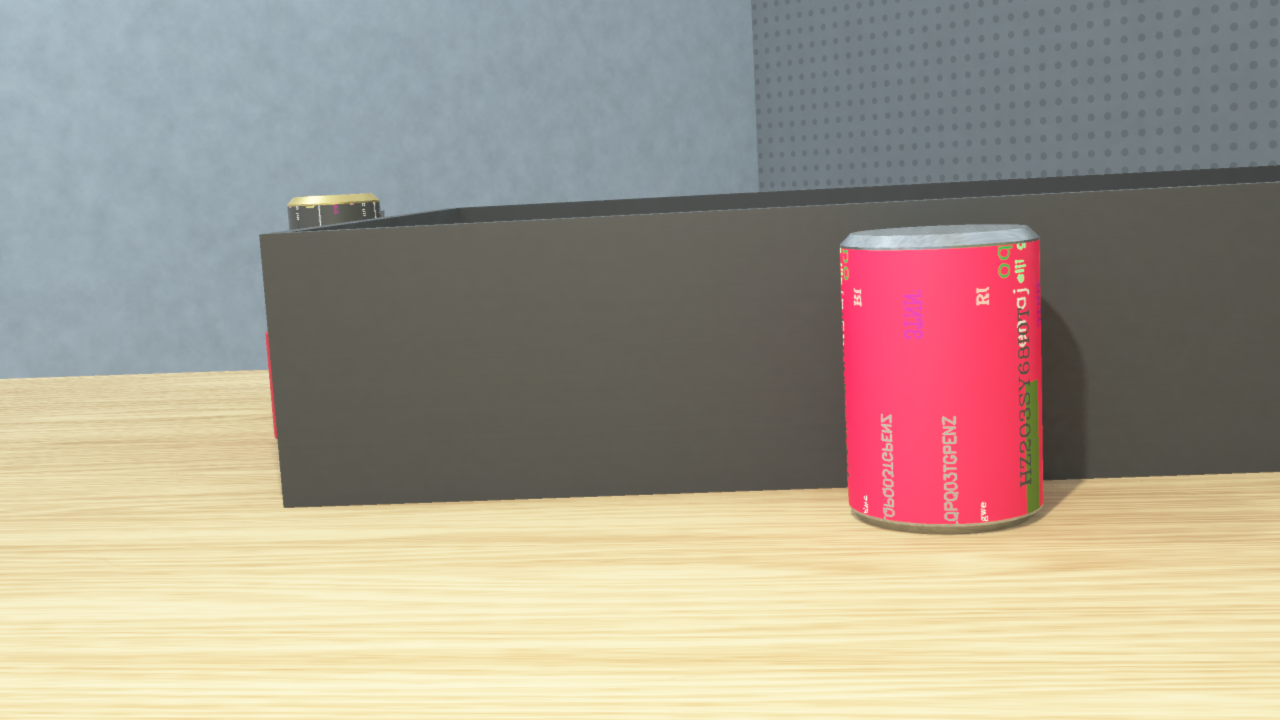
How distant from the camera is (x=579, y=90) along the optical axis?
15.135ft

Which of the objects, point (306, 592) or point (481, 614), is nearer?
point (481, 614)

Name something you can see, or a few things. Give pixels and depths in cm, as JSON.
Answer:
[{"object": "can", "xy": [943, 377], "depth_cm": 49.7}]

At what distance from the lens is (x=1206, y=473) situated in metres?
0.580

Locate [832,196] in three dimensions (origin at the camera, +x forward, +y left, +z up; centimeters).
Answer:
(95.9, -13.3, 11.3)

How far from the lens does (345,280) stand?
0.593 metres

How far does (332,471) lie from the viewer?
0.605 meters

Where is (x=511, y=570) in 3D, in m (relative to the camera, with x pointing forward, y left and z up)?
(0.492, 0.046, -0.075)

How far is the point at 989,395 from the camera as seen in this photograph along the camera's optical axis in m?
0.498

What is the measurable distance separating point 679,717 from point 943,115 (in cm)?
442.0

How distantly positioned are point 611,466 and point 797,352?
0.093m

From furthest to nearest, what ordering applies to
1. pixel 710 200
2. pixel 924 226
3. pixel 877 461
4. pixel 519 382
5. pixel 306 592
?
pixel 710 200 → pixel 519 382 → pixel 924 226 → pixel 877 461 → pixel 306 592

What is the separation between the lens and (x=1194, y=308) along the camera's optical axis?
57.1 centimetres

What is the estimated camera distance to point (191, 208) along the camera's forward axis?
3.745 metres

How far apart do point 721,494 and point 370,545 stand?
15.0cm

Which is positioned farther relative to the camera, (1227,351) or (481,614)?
(1227,351)

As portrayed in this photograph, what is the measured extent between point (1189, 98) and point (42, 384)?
359.4cm

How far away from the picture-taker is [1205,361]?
1.881 ft
